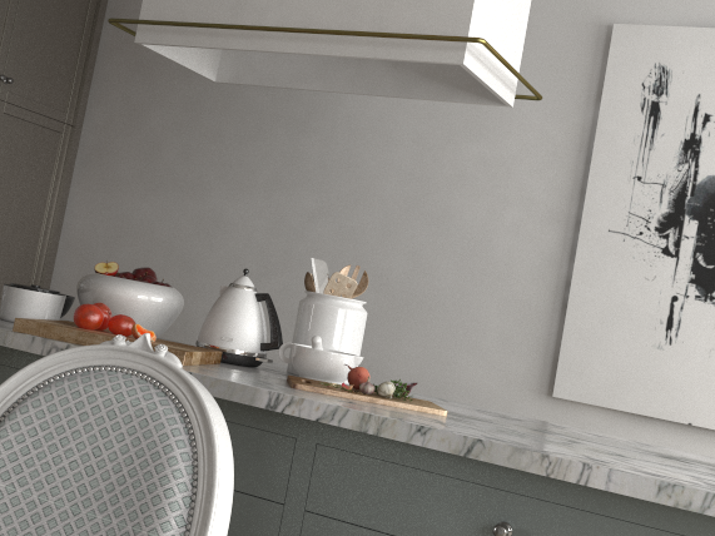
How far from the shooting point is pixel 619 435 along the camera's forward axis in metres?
3.80

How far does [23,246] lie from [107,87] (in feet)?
2.60

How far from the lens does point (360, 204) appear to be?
4270 millimetres

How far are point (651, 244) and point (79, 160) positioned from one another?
2.48m

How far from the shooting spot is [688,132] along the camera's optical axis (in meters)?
3.78

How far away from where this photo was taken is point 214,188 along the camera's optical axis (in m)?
4.54

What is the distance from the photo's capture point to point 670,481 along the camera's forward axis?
186cm

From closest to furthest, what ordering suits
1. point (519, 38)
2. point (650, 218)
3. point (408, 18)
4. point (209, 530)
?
point (209, 530) → point (408, 18) → point (519, 38) → point (650, 218)

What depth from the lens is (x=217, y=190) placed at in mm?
4530

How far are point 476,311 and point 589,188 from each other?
59cm

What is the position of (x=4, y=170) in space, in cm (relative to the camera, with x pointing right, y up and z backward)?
(-146, 40, -449)

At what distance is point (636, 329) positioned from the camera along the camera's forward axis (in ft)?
12.4

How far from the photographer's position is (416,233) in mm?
4164

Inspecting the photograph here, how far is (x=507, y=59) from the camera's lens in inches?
108

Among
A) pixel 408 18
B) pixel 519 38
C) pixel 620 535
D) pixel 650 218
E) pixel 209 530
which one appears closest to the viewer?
pixel 209 530

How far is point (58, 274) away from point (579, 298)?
228 centimetres

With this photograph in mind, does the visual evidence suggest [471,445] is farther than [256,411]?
No

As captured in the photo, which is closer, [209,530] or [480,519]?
[209,530]

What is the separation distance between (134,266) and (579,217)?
6.12 feet

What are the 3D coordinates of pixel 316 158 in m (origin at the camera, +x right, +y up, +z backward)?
(-0.16, 0.43, -4.37)

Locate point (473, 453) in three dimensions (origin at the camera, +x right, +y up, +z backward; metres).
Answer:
(0.20, -0.32, -1.98)

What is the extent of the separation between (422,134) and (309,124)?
1.58 feet

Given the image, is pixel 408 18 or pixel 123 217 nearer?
pixel 408 18
